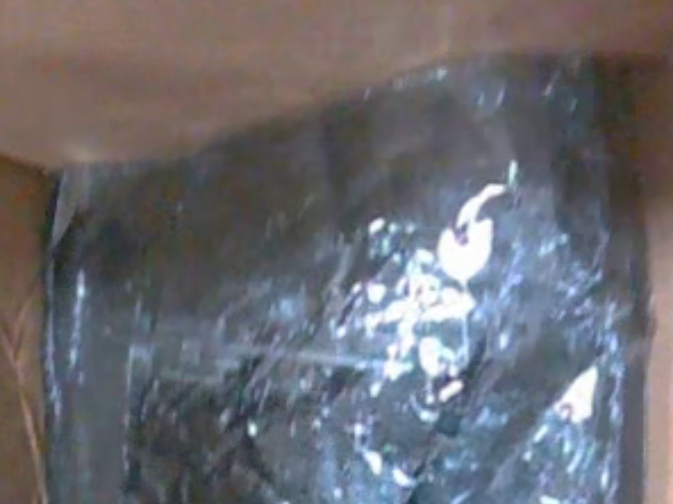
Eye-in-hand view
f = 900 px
Input: Along the viewing direction, how far away is the surface at <458, 323>? (Unit: inches)
Output: 8.0 in
Input: From the camera, how far is the surface at <451, 353>? (Unit: inches)
Output: 7.9 in
Input: In the actual world, the surface at <455, 375> is how far from the surface at <458, 323>? (Unit: inches)
Output: 0.5 in
Input: In this picture, how far from the camera is the surface at <453, 305>? (Unit: inches)
Output: 8.0 in
Input: What's the distance to the surface at <455, 375> from the camera position? (Unit: inches)
Output: 7.9 in
Input: Depth reading at the surface at <599, 248>? (Unit: inches)
Output: 7.7 in
Input: Give me the depth of the surface at <476, 382>. (Unit: inches)
Output: 7.8 in
